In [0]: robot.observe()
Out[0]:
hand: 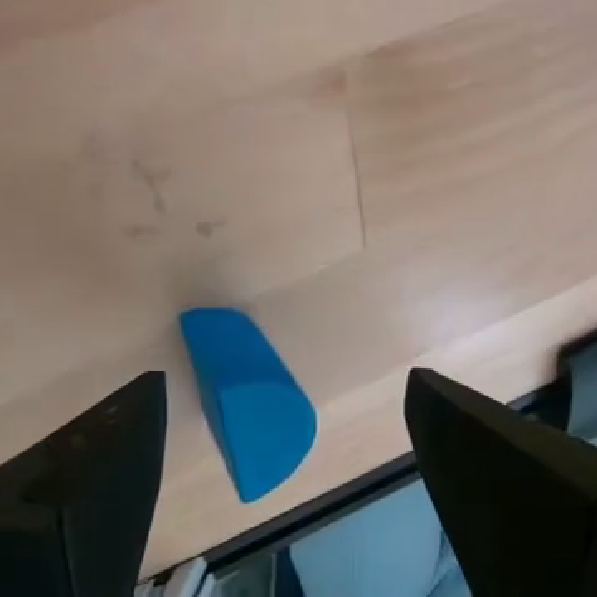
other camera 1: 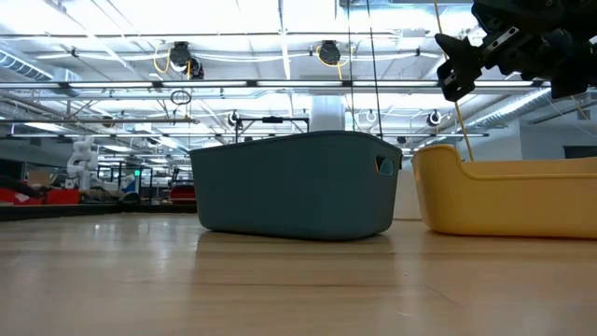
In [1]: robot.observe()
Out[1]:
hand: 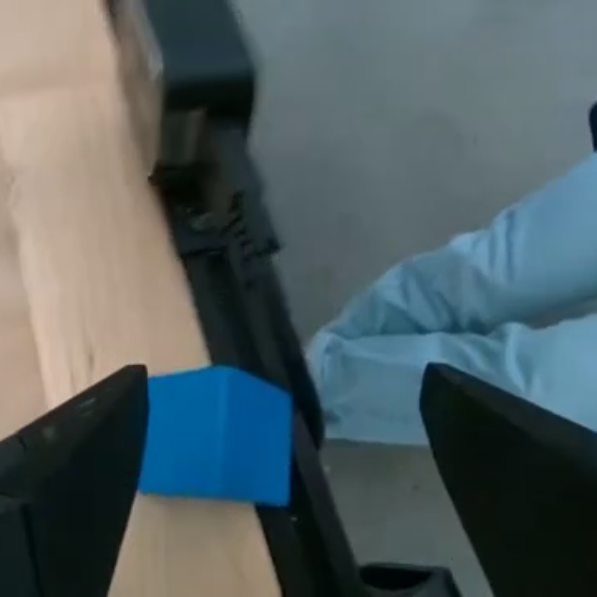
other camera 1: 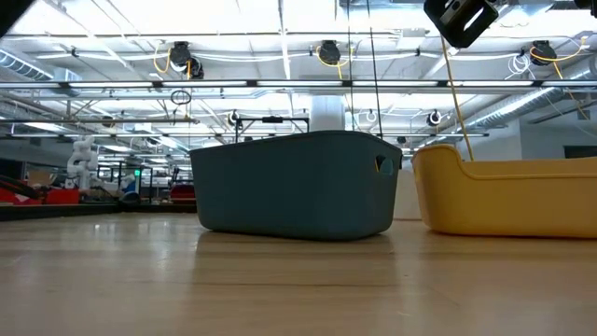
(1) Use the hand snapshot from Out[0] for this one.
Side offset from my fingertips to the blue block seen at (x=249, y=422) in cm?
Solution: 0.6 cm to the left
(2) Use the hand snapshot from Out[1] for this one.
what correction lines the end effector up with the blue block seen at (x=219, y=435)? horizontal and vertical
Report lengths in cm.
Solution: 1.3 cm to the left / 1.5 cm down
